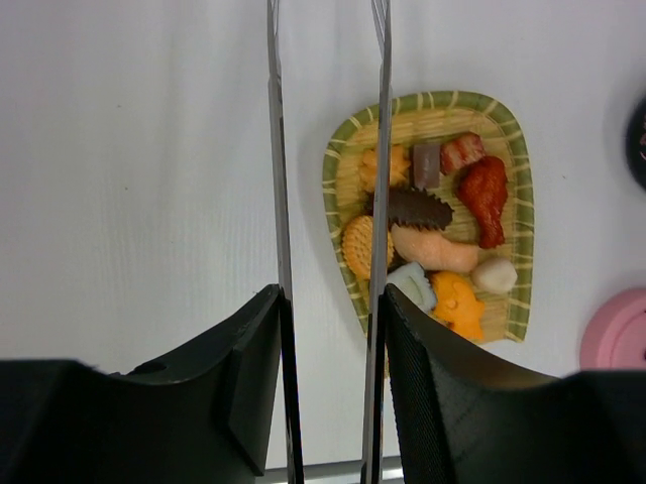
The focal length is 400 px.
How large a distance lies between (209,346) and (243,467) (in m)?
0.028

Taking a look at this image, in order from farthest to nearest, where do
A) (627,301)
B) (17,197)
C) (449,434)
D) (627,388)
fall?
1. (627,301)
2. (17,197)
3. (449,434)
4. (627,388)

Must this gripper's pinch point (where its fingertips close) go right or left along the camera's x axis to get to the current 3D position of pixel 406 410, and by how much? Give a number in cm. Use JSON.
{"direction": "right", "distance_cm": 1.9}

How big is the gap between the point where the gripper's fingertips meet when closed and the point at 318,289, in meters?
0.181

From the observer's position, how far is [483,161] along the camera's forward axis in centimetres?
30.6

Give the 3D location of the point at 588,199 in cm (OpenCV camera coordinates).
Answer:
(24.1, -4.0, 36.0)

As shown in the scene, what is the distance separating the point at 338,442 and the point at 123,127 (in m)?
0.313

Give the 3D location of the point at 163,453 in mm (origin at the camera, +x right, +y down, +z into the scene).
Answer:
(-23, 29, 55)

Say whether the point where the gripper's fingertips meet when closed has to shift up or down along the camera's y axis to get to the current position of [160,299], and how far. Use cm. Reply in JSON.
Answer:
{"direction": "down", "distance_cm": 2.6}

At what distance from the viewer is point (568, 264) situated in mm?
364

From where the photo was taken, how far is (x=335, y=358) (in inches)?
13.26

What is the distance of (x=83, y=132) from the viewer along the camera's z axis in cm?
28.9

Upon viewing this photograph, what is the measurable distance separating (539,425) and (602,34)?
427mm

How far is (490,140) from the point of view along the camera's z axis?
314 millimetres

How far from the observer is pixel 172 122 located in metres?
0.298

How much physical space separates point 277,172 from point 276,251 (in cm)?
6.3

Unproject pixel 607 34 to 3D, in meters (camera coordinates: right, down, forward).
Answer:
(0.248, -0.185, 0.347)

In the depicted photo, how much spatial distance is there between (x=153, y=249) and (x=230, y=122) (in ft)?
0.378

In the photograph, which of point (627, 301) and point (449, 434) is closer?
point (449, 434)

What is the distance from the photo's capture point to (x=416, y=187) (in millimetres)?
312

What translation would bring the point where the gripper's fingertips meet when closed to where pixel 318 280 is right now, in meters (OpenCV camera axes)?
(-0.009, 0.013, 0.179)

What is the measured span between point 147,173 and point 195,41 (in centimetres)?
10.6

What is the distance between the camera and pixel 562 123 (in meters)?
0.349

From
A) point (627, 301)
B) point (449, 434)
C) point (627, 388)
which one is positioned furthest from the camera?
point (627, 301)

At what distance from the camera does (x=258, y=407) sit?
0.340 feet

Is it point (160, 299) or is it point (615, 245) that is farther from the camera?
point (615, 245)

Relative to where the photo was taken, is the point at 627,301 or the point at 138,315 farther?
the point at 627,301
